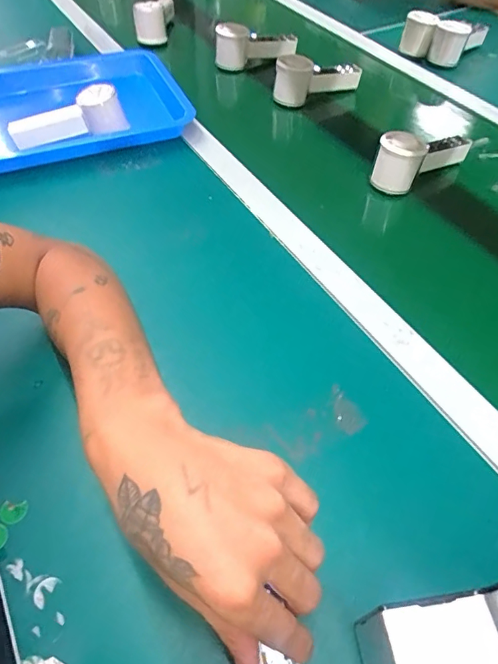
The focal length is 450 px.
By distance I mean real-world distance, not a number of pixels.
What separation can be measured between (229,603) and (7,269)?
272 millimetres

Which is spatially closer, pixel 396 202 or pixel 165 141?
pixel 396 202

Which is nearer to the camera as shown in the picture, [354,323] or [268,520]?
[268,520]

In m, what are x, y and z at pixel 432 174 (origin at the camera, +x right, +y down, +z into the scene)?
(0.256, -0.220, 0.633)

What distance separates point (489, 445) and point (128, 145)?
0.578m

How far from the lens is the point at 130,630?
0.287 metres

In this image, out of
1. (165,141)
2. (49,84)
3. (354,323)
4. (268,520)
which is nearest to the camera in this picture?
(268,520)

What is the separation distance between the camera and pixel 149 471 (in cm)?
23.1

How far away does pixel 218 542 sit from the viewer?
8.41 inches

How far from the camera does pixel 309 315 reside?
46.6cm

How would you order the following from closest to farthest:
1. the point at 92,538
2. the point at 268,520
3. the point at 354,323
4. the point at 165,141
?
the point at 268,520
the point at 92,538
the point at 354,323
the point at 165,141

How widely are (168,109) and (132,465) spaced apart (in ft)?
2.122

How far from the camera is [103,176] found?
2.012ft

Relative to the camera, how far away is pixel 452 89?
81.2 centimetres

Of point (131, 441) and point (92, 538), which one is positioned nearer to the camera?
point (131, 441)

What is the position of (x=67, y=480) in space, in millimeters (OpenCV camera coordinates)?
(-138, 113, 346)

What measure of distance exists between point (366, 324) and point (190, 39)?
150.2cm

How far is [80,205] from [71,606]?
47.5cm

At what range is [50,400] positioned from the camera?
0.390 m

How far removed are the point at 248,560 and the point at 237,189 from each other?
0.491 meters

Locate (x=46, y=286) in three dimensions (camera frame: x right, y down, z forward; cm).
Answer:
(-15.8, -3.5, 35.4)

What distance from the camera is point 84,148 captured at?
0.631 metres

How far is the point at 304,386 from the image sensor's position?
1.348ft
